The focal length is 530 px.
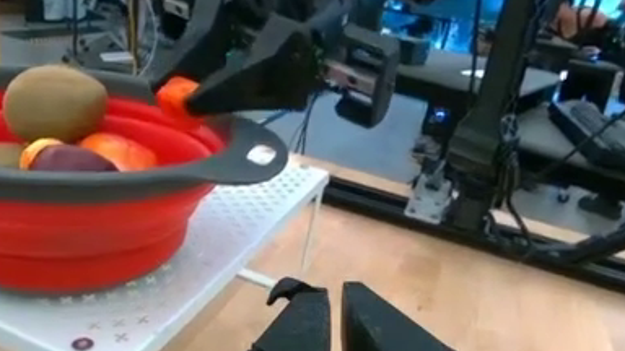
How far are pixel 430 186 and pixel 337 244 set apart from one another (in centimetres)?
25.5

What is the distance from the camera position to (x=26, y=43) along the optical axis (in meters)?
4.90

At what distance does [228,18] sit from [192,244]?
14.5 centimetres

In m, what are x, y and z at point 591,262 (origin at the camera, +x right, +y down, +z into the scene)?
(0.362, 0.114, 0.698)

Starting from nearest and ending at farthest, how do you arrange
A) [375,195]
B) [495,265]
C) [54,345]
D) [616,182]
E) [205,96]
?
[54,345]
[205,96]
[495,265]
[375,195]
[616,182]

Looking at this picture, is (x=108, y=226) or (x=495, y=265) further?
(x=495, y=265)

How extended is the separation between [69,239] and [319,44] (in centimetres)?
18.1

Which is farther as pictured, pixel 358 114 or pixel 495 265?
pixel 495 265

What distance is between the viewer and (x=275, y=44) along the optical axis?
30.4cm

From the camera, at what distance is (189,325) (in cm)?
46.2

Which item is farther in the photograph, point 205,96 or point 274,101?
point 274,101

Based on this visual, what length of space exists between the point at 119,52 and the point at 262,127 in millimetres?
4922

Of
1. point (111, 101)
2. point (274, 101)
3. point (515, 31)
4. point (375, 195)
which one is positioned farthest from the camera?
point (375, 195)

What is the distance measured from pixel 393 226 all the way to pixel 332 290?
0.690ft

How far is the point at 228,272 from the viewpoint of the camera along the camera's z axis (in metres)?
0.31

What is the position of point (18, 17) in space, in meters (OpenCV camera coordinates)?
(-3.129, -1.686, 5.506)

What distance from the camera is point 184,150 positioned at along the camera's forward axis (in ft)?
1.12

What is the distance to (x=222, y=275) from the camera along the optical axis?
0.30 metres

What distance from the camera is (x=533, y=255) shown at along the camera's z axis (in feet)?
2.32

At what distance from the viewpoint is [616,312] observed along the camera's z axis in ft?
2.07

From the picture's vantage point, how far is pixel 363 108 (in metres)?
0.33

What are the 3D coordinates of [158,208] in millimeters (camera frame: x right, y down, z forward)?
(-70, 15, 234)

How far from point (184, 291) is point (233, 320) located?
0.21 metres
